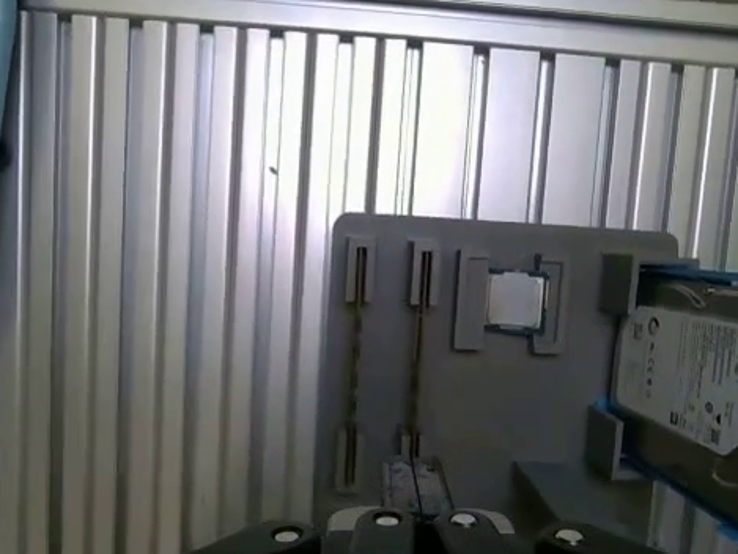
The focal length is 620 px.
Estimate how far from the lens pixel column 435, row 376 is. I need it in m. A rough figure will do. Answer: I'd estimate 0.37 meters.
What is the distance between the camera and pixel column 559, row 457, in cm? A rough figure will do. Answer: Maybe 38 centimeters.
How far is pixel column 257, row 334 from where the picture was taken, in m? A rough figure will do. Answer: About 0.37 meters from the camera.
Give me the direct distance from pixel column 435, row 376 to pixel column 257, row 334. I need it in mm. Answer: Estimated: 108 millimeters.
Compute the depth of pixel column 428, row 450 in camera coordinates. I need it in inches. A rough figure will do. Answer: That's 14 inches.
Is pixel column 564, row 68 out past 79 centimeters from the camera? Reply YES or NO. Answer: NO
